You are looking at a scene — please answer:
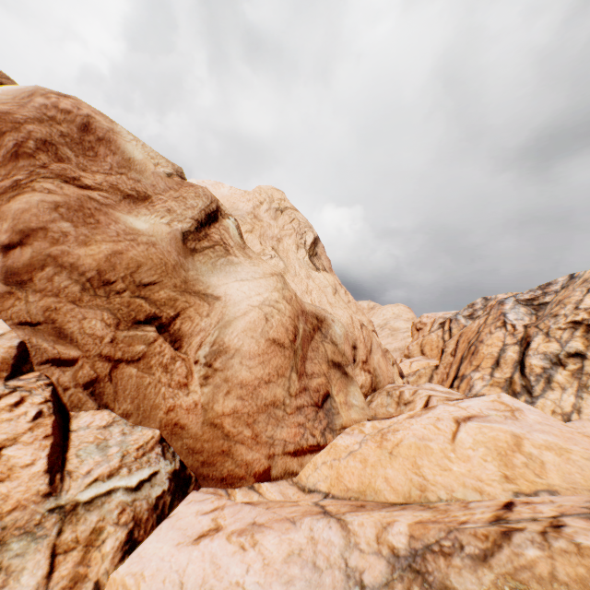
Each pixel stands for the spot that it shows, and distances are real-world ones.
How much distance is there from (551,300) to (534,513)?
22596mm

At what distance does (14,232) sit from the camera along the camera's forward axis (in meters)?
8.12

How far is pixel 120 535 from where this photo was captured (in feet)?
19.9

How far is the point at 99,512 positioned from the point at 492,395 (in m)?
11.6

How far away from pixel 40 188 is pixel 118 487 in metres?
8.57

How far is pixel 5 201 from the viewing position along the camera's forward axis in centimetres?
837

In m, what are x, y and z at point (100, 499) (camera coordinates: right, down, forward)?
(-4.08, 4.29, 6.20)

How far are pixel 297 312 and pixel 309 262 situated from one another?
8276 mm

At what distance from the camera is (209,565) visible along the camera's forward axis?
582cm

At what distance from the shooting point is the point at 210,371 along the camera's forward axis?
28.8ft

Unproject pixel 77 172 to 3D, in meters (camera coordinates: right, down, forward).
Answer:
(-7.19, -4.04, 9.77)

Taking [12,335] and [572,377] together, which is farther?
[572,377]

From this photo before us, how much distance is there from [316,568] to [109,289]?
8.38 m

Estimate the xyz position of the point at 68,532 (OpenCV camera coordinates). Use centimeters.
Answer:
(-428, 449, 558)

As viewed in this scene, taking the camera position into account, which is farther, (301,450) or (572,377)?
(572,377)

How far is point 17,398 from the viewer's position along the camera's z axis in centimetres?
664

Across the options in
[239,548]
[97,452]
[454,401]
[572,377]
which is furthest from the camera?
[572,377]

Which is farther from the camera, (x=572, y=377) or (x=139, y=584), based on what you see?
(x=572, y=377)

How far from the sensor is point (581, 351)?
1661 centimetres

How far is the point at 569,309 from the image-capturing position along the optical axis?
18141 mm

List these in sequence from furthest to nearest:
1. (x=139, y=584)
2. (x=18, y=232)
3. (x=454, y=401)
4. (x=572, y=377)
(x=572, y=377)
(x=454, y=401)
(x=18, y=232)
(x=139, y=584)

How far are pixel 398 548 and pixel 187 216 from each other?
10708mm

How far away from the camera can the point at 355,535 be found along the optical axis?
5.71 metres
